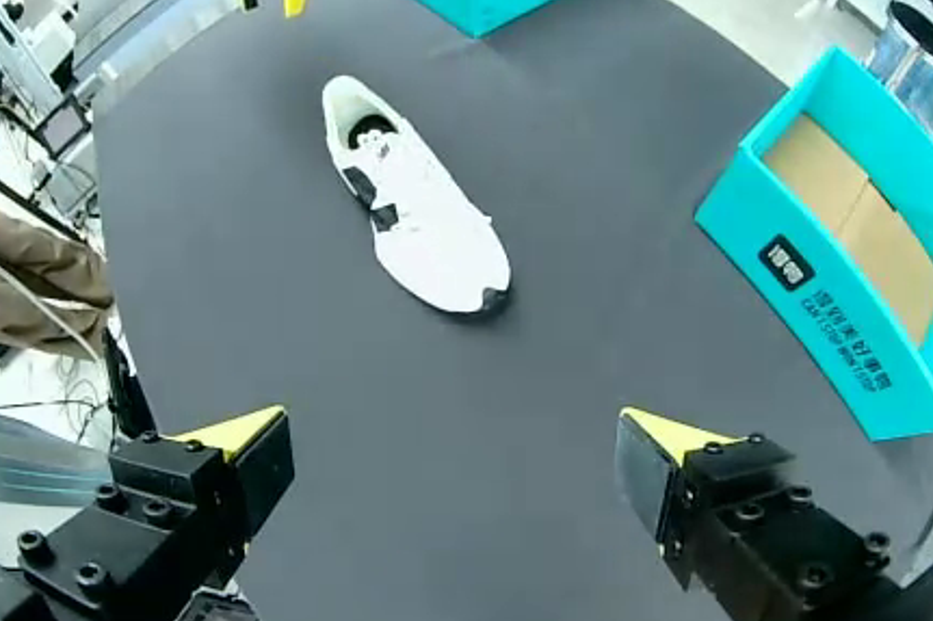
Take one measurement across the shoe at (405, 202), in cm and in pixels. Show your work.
Physical size ≈ 9.5 cm
Edge pixels: (372, 230), (445, 169)
Size in the image = √((445 - 372)² + (230 - 169)²) = 95 px
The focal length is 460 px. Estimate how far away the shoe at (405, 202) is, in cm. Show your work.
Distance = focal length × physical size / size in the image = 460 × 9.5 / 95 = 46.0 cm
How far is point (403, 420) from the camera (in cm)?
42.4
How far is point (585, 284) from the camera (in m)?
0.455
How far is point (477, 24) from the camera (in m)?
0.601
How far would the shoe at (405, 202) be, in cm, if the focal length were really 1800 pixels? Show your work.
Distance = focal length × physical size / size in the image = 1800 × 9.5 / 95 = 180.0 cm
